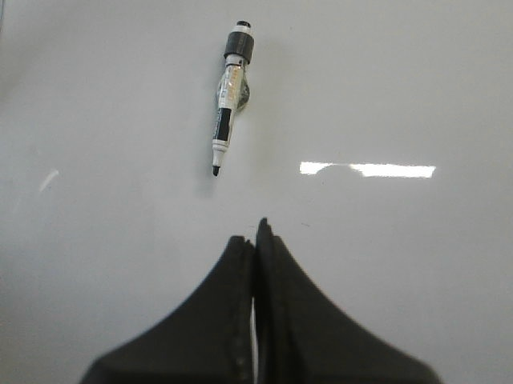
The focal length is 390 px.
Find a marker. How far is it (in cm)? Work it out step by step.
Position in the image: (234, 90)
Edges: (227, 147), (240, 21)
Size in the image = sqrt((240 - 227)^2 + (147 - 21)^2) = 127 px
Actual size: about 11.1 cm
Distance = focal length * actual size / size in the image = 390 * 11.1 / 127 = 34.1 cm
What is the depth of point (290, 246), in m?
0.353
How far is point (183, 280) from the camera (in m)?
0.354
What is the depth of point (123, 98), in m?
0.366
